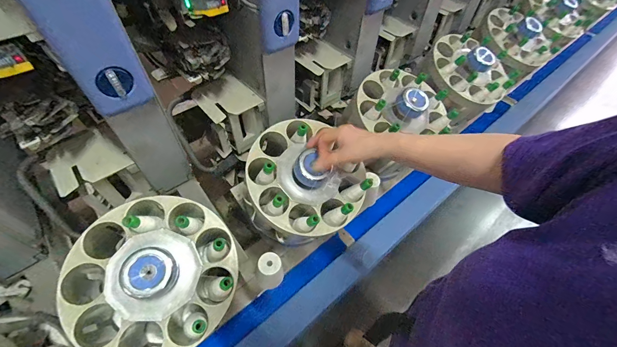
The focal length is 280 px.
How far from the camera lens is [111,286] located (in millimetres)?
408

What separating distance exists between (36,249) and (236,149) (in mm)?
466

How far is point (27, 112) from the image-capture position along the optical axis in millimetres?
484

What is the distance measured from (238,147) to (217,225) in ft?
1.17

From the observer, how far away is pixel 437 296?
425 millimetres

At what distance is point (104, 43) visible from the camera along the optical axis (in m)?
0.39

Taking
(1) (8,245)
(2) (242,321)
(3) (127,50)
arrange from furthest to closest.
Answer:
(2) (242,321)
(1) (8,245)
(3) (127,50)

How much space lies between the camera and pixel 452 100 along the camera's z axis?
0.83 m

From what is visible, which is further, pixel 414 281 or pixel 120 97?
pixel 414 281

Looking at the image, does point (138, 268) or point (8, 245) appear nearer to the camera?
point (138, 268)

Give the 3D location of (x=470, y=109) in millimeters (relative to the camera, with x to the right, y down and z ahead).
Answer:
(487, -192, 840)

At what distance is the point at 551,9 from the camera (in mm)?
1063

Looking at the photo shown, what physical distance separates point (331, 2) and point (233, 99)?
0.36 m

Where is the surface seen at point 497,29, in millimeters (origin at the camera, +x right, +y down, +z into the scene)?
(643, -491, 951)

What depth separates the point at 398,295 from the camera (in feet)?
4.50

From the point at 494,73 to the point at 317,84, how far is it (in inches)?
21.86

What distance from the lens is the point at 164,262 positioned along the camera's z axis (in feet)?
1.34

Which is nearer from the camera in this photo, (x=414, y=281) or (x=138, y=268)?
(x=138, y=268)

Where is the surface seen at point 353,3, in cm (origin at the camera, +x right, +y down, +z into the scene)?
(11.8, -44.8, 73.4)

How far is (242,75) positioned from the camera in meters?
0.75

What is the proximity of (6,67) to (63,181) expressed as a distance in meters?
0.23

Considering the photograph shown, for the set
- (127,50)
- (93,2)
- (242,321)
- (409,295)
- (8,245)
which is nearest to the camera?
(93,2)

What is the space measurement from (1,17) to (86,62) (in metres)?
0.10
